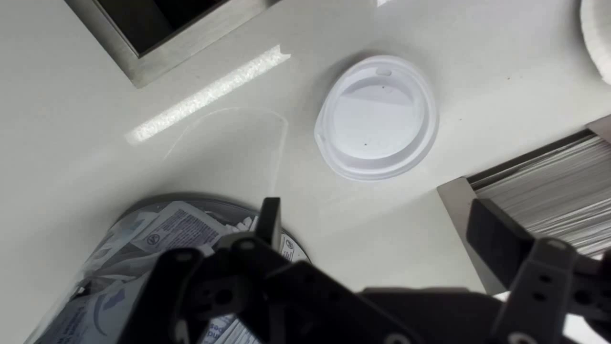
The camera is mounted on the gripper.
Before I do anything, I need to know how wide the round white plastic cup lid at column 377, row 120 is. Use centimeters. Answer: About 9.3 centimeters across.
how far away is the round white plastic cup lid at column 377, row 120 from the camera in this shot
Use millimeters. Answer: I'd say 265 millimeters.
